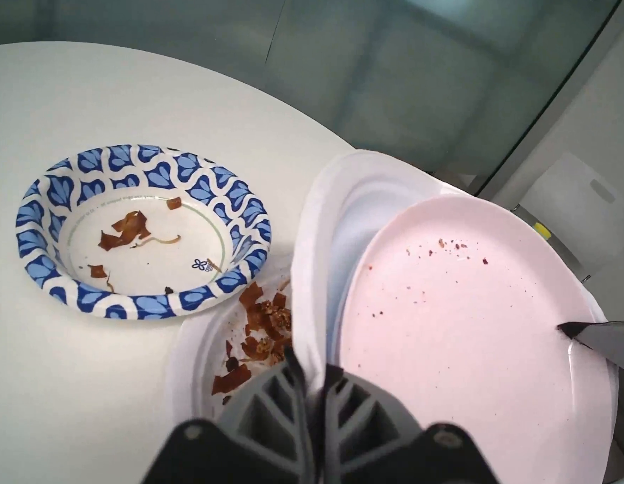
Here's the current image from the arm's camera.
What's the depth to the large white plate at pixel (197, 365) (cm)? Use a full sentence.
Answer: The z-distance from the camera to the large white plate at pixel (197, 365) is 21.7 cm.
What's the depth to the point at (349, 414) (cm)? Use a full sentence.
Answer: The z-distance from the camera to the point at (349, 414) is 9.0 cm.
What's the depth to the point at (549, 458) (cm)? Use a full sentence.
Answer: The z-distance from the camera to the point at (549, 458) is 14.5 cm.
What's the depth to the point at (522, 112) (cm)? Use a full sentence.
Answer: The z-distance from the camera to the point at (522, 112) is 137.4 cm.
